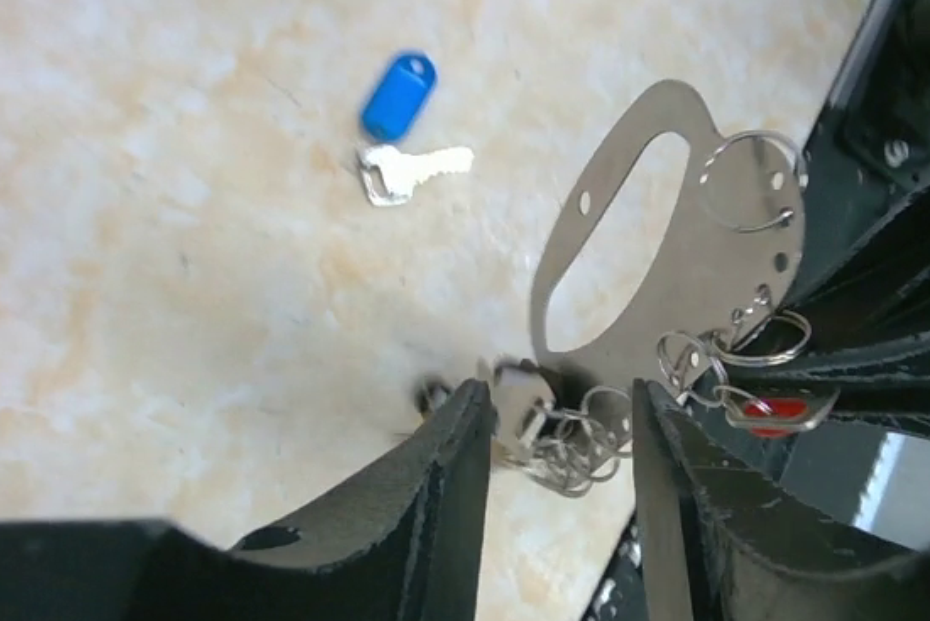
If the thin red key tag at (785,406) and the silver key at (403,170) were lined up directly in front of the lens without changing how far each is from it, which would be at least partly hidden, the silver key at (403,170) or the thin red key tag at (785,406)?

the silver key

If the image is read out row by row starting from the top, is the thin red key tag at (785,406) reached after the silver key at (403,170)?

yes

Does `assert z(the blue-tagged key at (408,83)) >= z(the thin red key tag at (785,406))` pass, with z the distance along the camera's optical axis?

yes

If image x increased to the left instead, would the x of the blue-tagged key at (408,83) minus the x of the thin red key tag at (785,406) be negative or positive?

positive

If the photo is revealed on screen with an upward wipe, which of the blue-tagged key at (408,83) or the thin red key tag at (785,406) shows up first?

the thin red key tag

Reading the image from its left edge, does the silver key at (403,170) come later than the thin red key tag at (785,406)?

no

